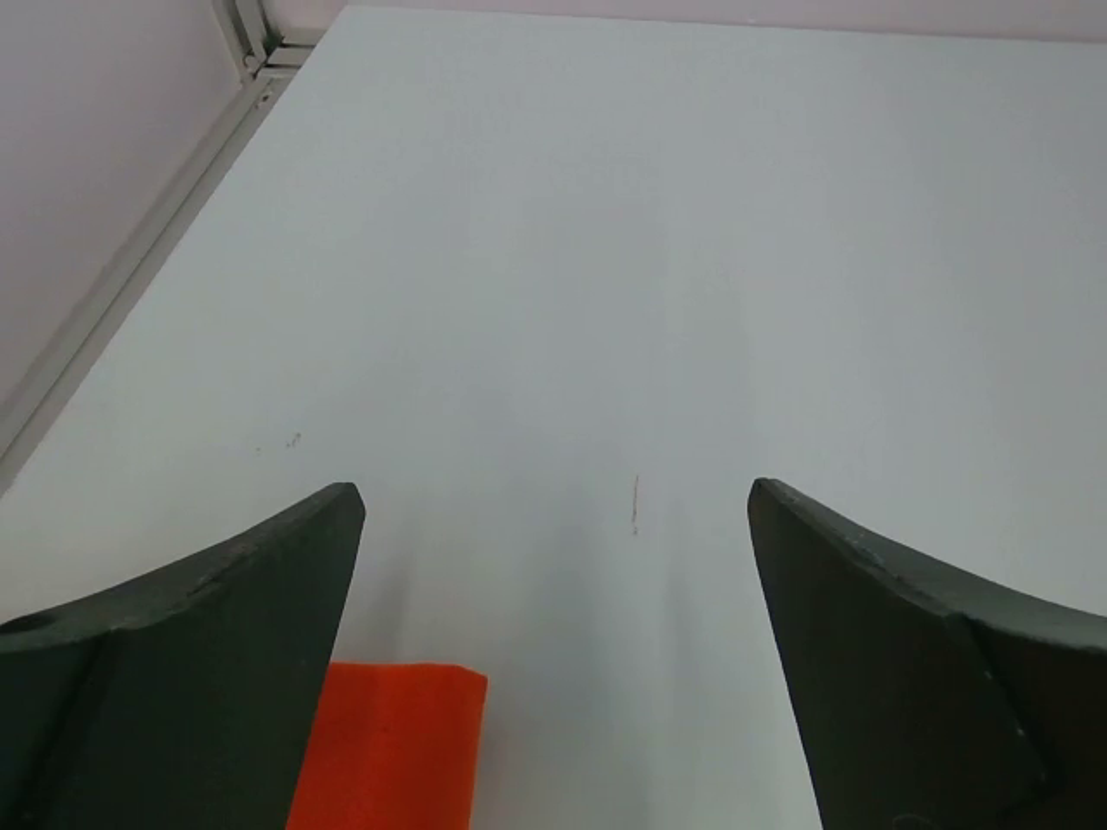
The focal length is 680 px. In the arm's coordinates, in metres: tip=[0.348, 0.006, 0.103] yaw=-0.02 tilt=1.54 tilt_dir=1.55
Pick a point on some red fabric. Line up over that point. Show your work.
Red fabric: pixel (390, 761)
Going straight down, the gripper lands at: (558, 633)
Error right in the image ≈ -0.043 m
Error up in the image ≈ -0.044 m
Image right, in the arm's axes = (cos(yaw), sin(yaw)) = (cos(-0.02), sin(-0.02)) = (1.000, -0.020)
Image up, in the arm's axes = (-sin(yaw), cos(yaw)) = (0.020, 1.000)
Move = error right × image right + error up × image up = -0.043 × (1.000, -0.020) + (-0.044) × (0.020, 1.000) = (-0.044, -0.043) m
New position = tip + move = (0.348, 0.006) + (-0.044, -0.043) = (0.304, -0.037) m
Length of the move = √((-0.044)² + (-0.043)²) = 0.062 m
Lined up already (within 0.02 m)? 0.062 ≥ 0.02, so no
